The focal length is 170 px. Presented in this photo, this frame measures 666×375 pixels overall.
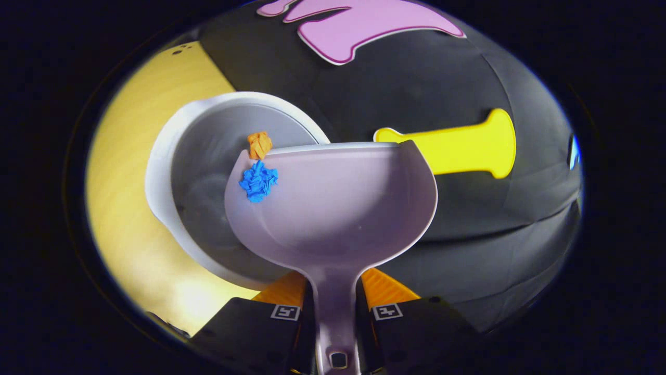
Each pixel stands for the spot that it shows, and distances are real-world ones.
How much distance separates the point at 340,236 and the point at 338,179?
0.063 metres

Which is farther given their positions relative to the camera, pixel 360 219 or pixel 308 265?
pixel 360 219

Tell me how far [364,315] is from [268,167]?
0.174 m

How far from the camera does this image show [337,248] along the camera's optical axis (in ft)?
0.451

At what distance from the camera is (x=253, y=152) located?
0.546 feet

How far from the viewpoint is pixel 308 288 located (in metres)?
0.090

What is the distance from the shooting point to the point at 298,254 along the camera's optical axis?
13.1 cm

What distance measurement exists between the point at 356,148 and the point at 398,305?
16.5 cm

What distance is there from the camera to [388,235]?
0.458ft

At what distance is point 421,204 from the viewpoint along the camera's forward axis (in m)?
0.132

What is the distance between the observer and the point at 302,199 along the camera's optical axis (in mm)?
161

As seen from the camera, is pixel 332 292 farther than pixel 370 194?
No

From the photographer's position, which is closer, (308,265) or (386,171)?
(308,265)

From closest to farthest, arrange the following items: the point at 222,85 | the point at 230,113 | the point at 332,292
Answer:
the point at 332,292
the point at 230,113
the point at 222,85

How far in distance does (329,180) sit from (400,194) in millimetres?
73

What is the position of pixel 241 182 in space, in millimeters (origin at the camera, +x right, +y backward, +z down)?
(-92, -149, -11)

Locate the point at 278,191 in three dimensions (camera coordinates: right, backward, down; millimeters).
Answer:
(-56, -163, 0)

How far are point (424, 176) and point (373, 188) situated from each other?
0.170 ft

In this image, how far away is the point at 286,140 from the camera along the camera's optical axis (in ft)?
0.650

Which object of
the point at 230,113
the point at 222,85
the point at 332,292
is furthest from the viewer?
the point at 222,85

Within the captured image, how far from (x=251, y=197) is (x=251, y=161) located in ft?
0.166

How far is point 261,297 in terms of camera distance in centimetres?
7.4

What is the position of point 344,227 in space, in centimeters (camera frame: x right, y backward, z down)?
(1.0, -14.9, 3.7)
